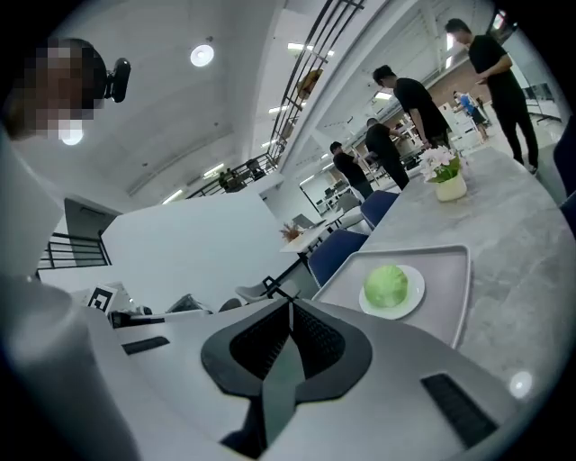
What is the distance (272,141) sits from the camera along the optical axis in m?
4.309

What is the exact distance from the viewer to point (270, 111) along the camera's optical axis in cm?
358.0

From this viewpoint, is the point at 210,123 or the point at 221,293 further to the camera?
the point at 210,123

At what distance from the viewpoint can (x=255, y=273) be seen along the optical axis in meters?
2.720

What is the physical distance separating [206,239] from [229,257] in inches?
22.53

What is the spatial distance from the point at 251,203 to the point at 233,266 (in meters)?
1.461

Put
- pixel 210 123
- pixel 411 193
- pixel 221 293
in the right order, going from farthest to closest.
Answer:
pixel 210 123 > pixel 221 293 > pixel 411 193

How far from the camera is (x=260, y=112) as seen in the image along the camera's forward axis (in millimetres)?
3619

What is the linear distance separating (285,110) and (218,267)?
4.291 metres

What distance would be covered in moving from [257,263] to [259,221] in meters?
0.909

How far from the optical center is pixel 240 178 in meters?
4.609

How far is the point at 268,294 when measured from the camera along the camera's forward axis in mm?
1118

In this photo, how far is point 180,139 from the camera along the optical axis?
3236 mm

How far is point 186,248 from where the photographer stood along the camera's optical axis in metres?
2.299

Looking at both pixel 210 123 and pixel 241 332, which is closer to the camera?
pixel 241 332

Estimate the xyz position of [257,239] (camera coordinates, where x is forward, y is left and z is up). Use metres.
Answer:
(2.883, 0.676, -0.145)

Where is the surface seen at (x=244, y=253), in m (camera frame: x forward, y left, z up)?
(2.715, 0.926, -0.418)

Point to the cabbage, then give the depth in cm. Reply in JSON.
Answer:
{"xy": [387, 285], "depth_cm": 25.8}
